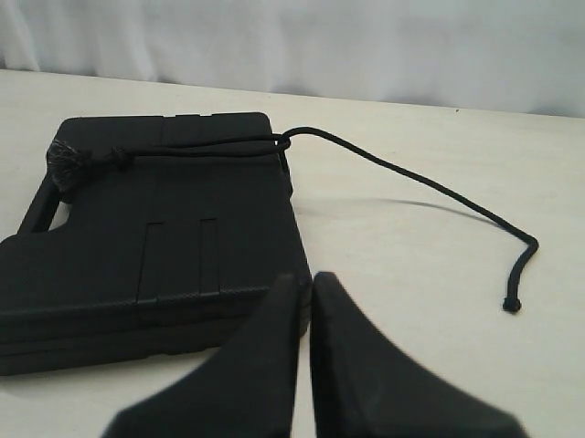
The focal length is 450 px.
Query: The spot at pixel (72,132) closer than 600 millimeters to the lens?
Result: Yes
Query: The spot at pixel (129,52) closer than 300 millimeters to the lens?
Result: No
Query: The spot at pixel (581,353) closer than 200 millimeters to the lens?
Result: No
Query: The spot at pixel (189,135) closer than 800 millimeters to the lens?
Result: Yes
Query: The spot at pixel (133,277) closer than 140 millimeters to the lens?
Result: No
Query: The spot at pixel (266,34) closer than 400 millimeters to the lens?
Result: No
